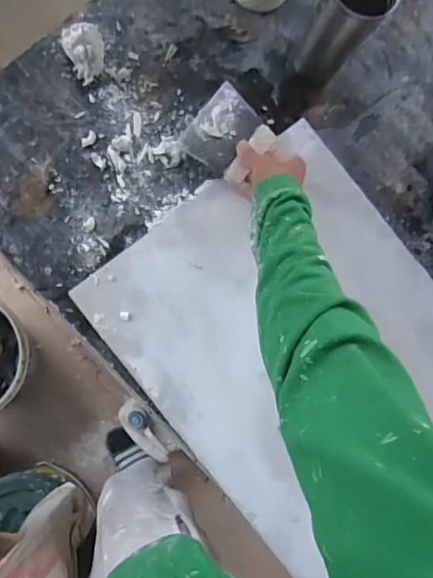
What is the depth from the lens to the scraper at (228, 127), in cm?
61.8
